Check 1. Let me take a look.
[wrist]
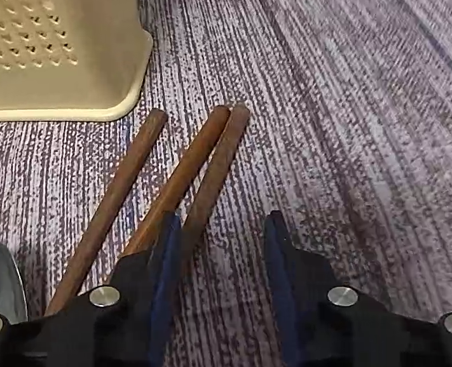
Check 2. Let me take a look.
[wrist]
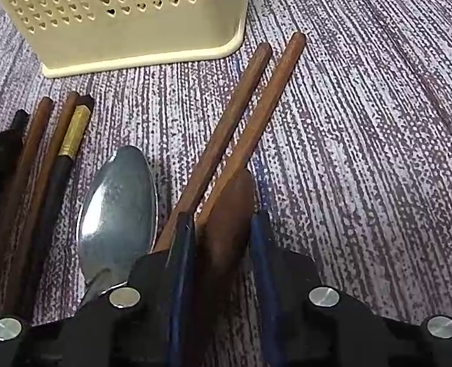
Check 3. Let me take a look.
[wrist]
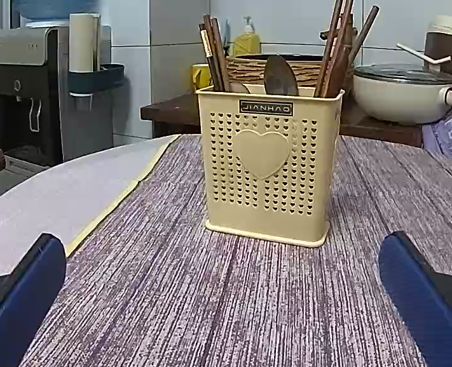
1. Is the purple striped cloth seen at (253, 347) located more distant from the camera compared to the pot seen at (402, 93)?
no
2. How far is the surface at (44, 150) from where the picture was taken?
1096 mm, roughly.
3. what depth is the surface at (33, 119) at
The depth is 1079 mm.
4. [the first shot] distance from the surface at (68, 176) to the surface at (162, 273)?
Estimated: 87 mm.
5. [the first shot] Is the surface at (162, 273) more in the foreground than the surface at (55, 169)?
yes
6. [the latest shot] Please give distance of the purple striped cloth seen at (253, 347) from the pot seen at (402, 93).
Approximately 771 mm.
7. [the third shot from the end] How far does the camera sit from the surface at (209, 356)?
Roughly 122 mm from the viewpoint.
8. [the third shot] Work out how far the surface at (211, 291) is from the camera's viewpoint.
334 mm or so.
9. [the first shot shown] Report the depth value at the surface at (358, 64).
Around 179 mm.
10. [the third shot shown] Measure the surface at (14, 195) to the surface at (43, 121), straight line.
Best guess: 625 mm.
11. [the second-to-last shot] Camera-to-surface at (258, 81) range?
I'd estimate 183 mm.
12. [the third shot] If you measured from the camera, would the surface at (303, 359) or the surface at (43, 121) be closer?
The surface at (303, 359) is in front.
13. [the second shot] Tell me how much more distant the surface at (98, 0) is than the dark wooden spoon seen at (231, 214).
Around 40 mm deeper.
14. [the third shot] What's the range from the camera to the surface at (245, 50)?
1357 mm, roughly.
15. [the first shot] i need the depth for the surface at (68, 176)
Roughly 161 mm from the viewpoint.
